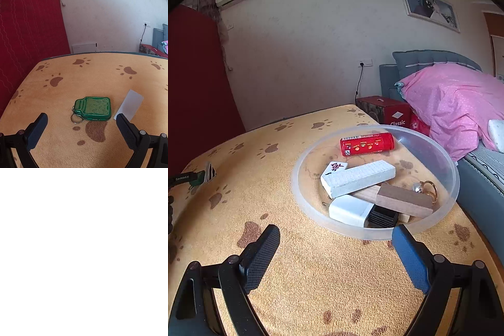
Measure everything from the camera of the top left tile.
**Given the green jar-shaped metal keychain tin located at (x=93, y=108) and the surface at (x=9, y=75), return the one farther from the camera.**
The more distant is the surface at (x=9, y=75).

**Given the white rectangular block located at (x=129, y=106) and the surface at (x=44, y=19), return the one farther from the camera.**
The more distant is the surface at (x=44, y=19).

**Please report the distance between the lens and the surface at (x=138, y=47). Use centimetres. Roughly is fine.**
Around 123 centimetres.

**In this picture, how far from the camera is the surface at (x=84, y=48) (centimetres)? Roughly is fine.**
Close to 137 centimetres.

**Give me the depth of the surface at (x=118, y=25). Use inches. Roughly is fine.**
The camera is 42 inches from the surface at (x=118, y=25).

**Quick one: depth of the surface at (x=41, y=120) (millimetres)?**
I'd say 87 millimetres.

